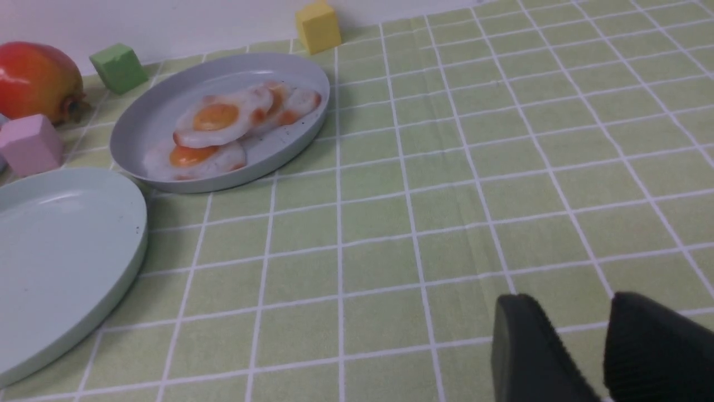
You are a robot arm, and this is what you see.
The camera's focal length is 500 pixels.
farther from camera (the surface at column 280, row 298 vs the surface at column 11, row 73): The surface at column 11, row 73.
the surface at column 464, row 71 range from camera: 44 centimetres.
Euclidean the surface at column 280, row 298–the surface at column 122, row 233: 14 centimetres.
camera-nearest of the surface at column 122, row 233 and the surface at column 164, row 102: The surface at column 122, row 233.
estimated depth of the surface at column 46, row 110: 46 centimetres.
the surface at column 46, row 110 / the surface at column 164, row 102 distance: 10 centimetres.
the surface at column 464, row 71–the surface at column 11, row 73 distance: 39 centimetres.
the surface at column 247, row 58 range from camera: 49 centimetres.
